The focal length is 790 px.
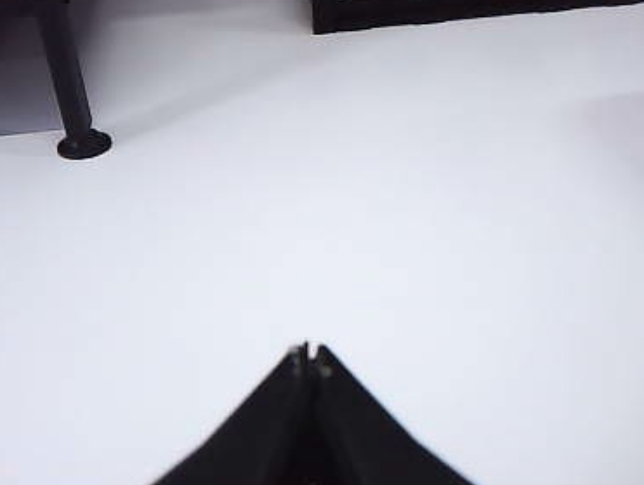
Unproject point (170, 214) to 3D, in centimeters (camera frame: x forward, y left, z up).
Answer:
(37.3, 7.2, 1.3)

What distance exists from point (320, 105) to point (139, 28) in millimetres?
199

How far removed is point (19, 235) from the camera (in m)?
0.364

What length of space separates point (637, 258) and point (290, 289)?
14.4cm

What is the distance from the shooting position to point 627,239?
0.342 meters

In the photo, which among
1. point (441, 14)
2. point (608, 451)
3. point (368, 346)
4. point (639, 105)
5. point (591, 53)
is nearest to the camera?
point (608, 451)

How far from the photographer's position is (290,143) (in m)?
0.426

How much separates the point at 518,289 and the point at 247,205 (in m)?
0.133

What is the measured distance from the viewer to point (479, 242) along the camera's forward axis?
1.129 feet

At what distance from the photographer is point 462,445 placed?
256 millimetres

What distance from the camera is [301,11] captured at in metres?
0.603

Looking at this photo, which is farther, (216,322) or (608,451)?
(216,322)

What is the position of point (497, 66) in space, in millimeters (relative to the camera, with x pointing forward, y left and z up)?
(498, -111, 111)

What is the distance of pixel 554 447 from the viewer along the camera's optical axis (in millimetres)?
254

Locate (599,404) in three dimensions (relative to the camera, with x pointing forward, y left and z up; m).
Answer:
(0.267, -0.092, -0.054)

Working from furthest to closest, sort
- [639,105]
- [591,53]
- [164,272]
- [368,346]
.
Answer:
1. [591,53]
2. [639,105]
3. [164,272]
4. [368,346]

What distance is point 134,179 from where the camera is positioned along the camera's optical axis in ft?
1.314

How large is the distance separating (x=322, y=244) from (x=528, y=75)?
0.214m

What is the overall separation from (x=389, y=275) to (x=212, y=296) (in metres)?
0.074

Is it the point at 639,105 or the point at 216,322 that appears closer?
the point at 216,322

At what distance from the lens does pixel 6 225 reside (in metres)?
0.371

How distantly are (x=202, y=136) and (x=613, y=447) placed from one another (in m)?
0.273

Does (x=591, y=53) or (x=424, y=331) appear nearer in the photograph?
(x=424, y=331)
